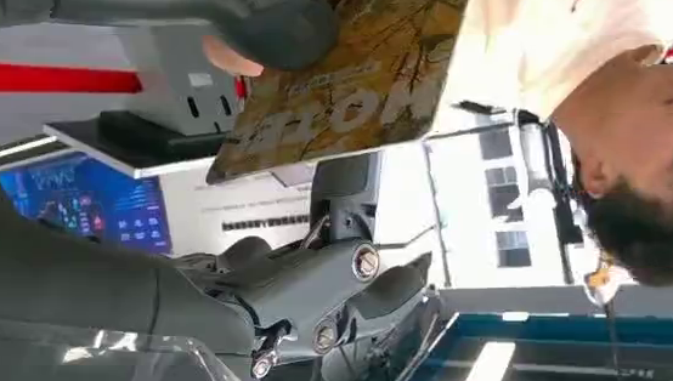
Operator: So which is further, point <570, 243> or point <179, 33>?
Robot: point <570, 243>
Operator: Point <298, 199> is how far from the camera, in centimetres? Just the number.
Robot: 595
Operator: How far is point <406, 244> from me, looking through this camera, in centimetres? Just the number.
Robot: 559
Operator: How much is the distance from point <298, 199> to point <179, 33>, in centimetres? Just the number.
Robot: 487
